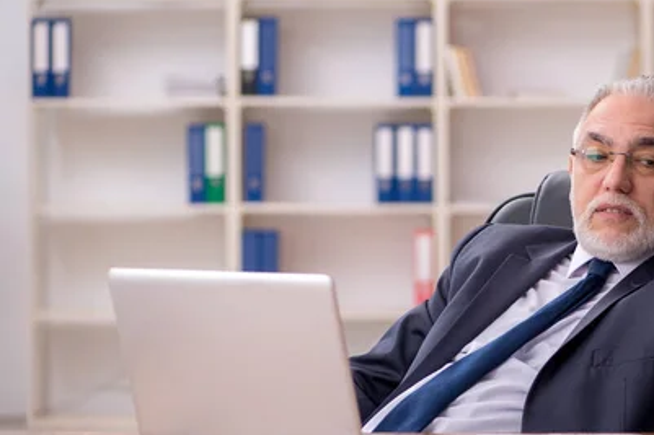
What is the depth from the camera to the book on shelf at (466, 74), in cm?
521.9
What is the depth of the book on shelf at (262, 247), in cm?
525.8
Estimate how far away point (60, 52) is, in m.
5.250
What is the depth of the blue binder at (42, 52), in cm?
525.0
